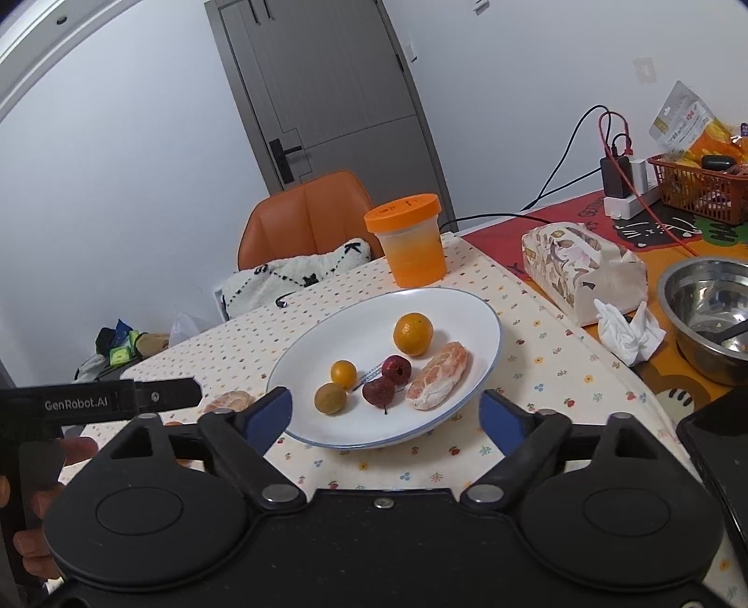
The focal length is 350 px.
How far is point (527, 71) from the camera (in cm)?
79.2
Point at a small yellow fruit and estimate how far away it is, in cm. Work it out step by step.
Pixel: (343, 372)
Edge pixels: (331, 365), (357, 382)
Size in pixels = √((357 − 331)² + (382 − 365)²) = 31 px
Physical size ≈ 2.8 cm
Depth = focal length × physical size ÷ size in pixels = 350 × 2.8 ÷ 31 = 31.6 cm
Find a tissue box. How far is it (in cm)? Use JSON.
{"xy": [584, 271], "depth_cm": 26.4}
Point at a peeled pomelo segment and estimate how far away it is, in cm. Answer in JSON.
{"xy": [437, 382], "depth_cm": 25.6}
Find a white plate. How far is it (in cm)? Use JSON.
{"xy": [327, 336], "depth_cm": 36.6}
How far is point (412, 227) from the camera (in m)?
0.431
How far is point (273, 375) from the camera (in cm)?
30.8
